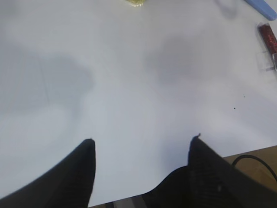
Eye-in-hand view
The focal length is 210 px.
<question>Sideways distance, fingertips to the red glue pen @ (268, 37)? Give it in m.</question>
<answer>right 0.189</answer>
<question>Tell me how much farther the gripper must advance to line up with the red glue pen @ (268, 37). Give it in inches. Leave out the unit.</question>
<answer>9.0</answer>
